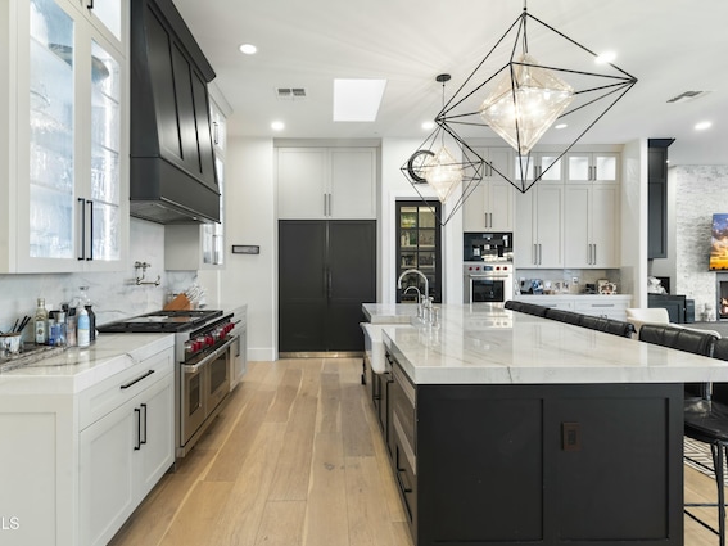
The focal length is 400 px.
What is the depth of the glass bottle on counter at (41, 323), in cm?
199.5
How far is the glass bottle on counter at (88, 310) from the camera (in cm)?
213.9
